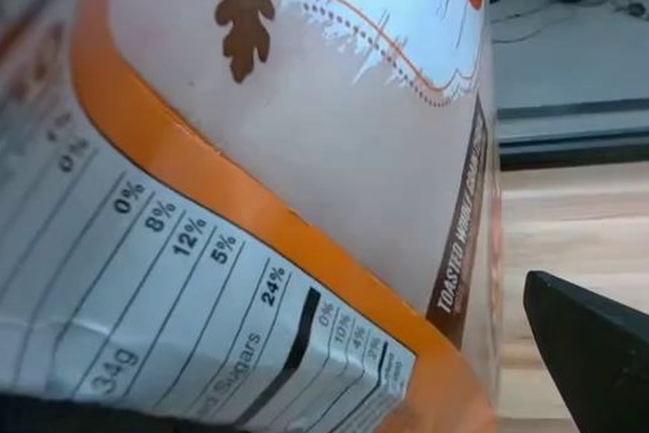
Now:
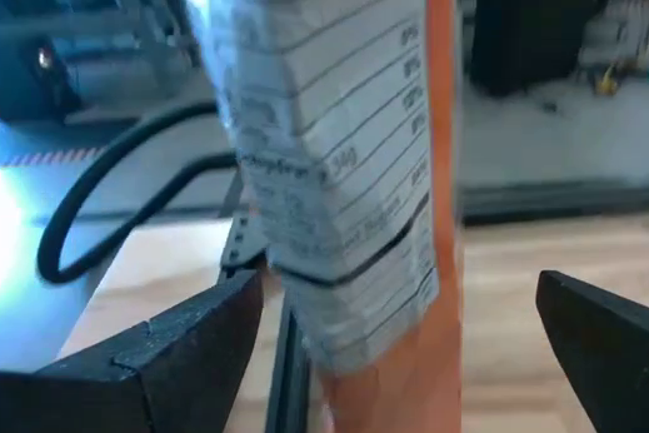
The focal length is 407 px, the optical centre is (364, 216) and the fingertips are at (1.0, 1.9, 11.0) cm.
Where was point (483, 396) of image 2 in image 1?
[524, 353]
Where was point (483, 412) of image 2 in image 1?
[523, 367]
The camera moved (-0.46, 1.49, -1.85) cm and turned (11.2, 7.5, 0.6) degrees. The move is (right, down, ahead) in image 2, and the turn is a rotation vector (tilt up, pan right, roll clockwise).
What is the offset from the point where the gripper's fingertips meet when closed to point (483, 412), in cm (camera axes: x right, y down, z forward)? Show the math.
In image 1: (523, 367)
Lens distortion: small
Without the rotation = (523, 367) rotated by (-11.2, -7.5, -0.6) degrees = (478, 455)
Disparity in y = 455 - 412 = 43 px
Pixels from centre = 455 - 216 = 239 px
Depth = (focal length * move down - pixels from centre * move ahead) / disparity = (407 * 1.49 - 239 * (-1.85)) / 43 = (606.43 - (-442.15)) / 43 = 1048.58 / 43 = 24.4 cm
Right of the camera: about 7.2 cm
Down from the camera: about 11.9 cm
Offset = (right, down, depth) - fingertips = (7.2, 11.9, 24.4) - (1.0, 1.9, 11.0) = (6.2, 10.0, 13.4) cm
Between the fingers? no
